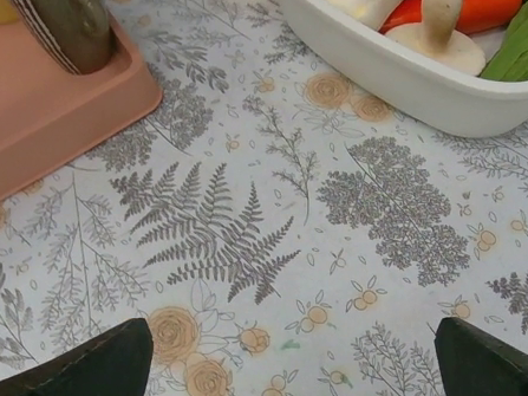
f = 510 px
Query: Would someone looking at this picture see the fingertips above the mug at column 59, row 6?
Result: No.
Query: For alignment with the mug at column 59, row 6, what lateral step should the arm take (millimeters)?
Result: Left by 162 millimeters.
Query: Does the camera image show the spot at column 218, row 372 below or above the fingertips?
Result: Below.
